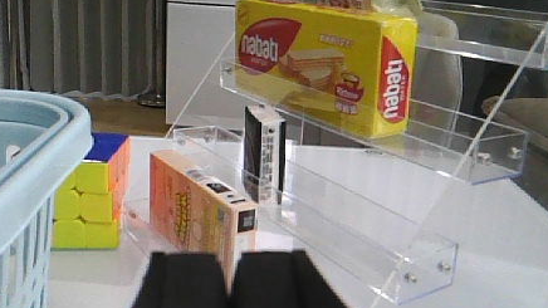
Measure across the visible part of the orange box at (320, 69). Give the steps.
Real span ≈ 9.1 cm
Endpoints: (315, 116), (329, 8)
Apparent span = √((329 − 315)² + (116 − 8)²) = 109 px
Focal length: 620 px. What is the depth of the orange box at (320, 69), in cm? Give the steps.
Depth = focal length × real span / apparent span = 620 × 9.1 / 109 = 51.8 cm
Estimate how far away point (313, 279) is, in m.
0.101
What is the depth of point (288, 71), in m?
0.549
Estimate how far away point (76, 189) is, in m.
0.564
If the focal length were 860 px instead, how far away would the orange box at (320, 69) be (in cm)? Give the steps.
Depth = focal length × real span / apparent span = 860 × 9.1 / 109 = 71.8 cm
